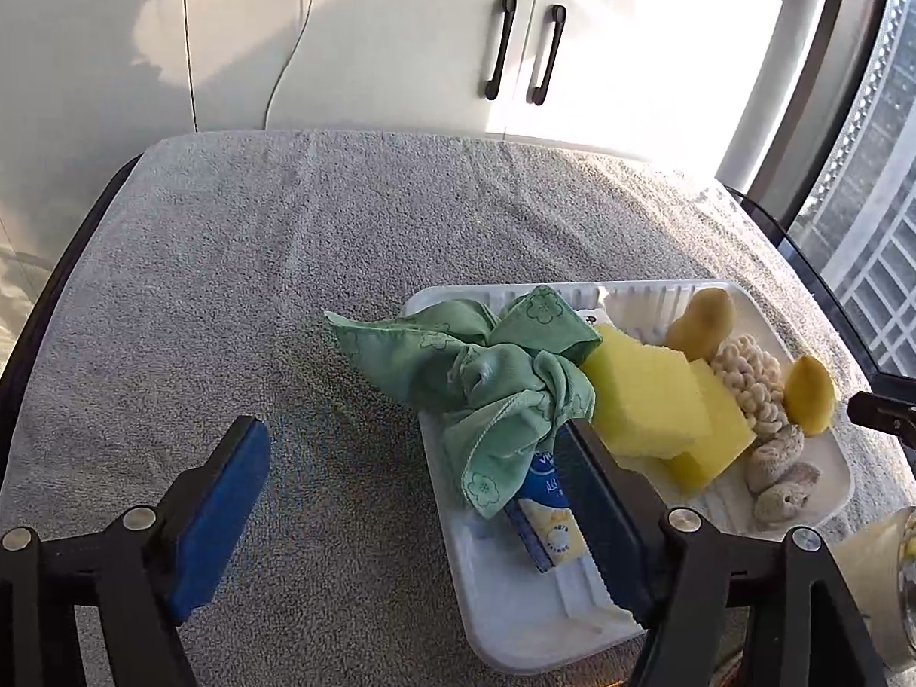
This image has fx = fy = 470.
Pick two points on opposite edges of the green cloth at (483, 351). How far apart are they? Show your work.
Physical span ≈ 7.6 cm
Endpoints: (416, 408), (554, 292)
Span in the image = sqrt((554 - 416)^2 + (408 - 292)^2) = 180 px
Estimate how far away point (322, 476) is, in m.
0.204
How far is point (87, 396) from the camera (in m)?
0.211
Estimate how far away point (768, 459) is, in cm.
19.8
